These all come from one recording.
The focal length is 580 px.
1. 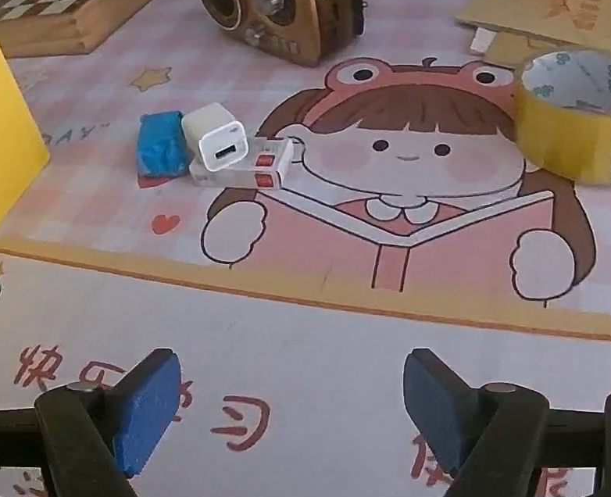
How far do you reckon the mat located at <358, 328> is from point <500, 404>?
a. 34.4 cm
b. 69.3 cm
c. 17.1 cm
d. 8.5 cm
c

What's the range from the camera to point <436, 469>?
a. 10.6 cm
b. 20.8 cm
b

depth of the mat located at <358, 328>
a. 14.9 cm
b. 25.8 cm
b

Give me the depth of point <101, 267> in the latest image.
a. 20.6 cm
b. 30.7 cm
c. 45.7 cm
b

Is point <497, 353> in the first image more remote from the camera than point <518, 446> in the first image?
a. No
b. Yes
b

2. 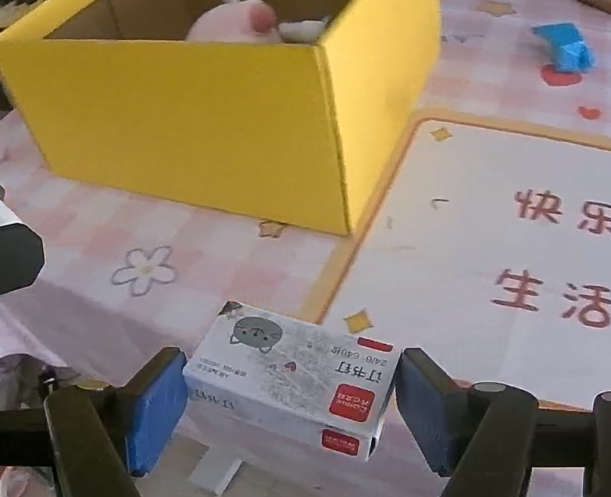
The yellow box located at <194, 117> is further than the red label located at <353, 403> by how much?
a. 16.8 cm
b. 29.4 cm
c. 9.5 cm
a

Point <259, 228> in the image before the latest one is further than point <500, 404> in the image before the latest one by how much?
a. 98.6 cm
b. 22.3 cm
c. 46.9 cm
b

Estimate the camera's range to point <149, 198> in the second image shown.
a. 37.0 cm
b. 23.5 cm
a

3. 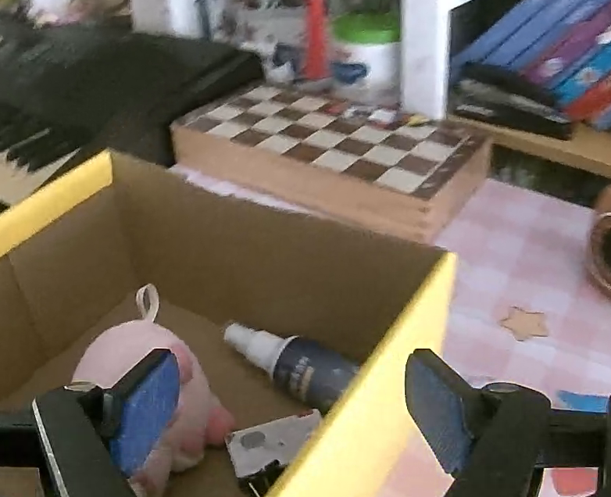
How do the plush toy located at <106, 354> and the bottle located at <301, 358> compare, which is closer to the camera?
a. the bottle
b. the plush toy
b

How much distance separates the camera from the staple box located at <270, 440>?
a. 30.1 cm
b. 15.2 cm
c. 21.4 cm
a

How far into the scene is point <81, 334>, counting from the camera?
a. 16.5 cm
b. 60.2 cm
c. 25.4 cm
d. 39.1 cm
d

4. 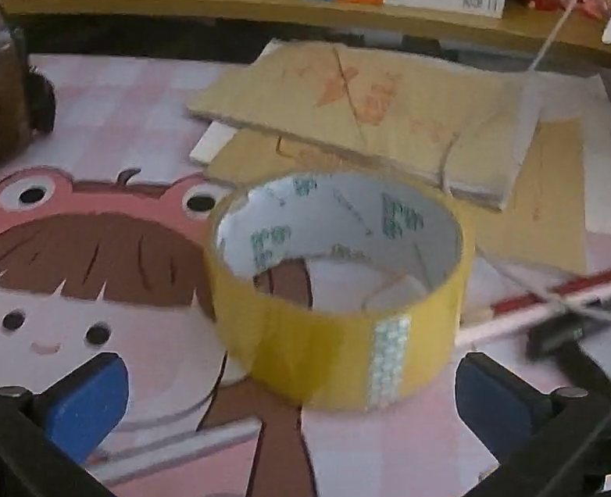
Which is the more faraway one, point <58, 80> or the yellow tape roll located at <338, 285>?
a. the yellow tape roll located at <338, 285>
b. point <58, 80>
b

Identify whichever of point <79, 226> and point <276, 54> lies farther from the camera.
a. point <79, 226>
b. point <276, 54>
b

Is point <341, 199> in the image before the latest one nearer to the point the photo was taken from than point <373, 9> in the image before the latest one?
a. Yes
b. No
a

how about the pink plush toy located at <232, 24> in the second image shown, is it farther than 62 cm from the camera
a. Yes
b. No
b

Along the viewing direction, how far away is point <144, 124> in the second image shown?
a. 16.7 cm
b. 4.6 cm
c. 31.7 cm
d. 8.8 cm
c

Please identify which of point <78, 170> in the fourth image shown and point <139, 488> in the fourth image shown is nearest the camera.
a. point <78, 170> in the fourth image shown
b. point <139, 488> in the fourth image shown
b

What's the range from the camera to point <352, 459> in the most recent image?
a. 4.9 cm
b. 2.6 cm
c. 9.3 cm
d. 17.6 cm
d

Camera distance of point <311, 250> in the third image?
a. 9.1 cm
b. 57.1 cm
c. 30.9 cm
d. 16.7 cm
c

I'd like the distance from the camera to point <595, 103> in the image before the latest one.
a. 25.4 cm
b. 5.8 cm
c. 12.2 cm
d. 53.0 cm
d

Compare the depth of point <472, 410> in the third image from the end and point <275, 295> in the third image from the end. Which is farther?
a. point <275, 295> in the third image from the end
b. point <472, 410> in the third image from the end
a

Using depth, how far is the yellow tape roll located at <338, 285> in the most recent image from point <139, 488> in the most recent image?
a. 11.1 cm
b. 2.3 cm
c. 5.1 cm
a

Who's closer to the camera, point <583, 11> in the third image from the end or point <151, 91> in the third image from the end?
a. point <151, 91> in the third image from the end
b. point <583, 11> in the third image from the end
a

